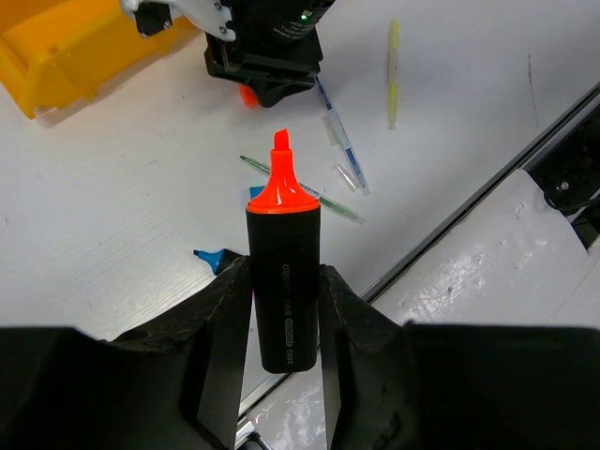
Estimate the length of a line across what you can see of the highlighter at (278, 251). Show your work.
Actual size ~ 2.6 cm
Edges: (249, 251), (319, 251)
Size in the image = 319 - 249 = 70 px
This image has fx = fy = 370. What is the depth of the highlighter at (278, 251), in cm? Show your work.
Distance from the camera = focal length * actual size / size in the image = 370 * 2.6 / 70 = 13.7 cm
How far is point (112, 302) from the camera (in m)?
0.344
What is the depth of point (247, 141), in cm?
39.0
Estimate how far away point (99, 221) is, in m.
0.355
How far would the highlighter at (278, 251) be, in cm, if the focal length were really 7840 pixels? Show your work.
Distance from the camera = focal length * actual size / size in the image = 7840 * 2.6 / 70 = 291.2 cm
